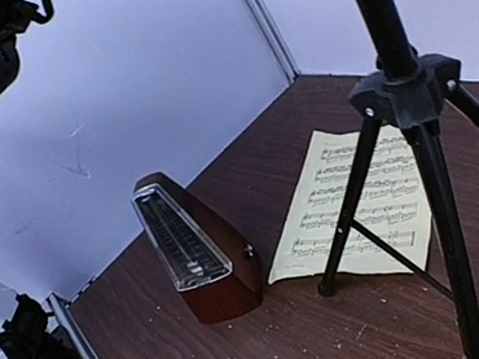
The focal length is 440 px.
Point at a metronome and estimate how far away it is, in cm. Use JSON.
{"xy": [212, 265], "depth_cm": 51.5}
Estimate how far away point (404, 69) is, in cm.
21.8
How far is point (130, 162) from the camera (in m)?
0.842
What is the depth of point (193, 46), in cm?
88.0
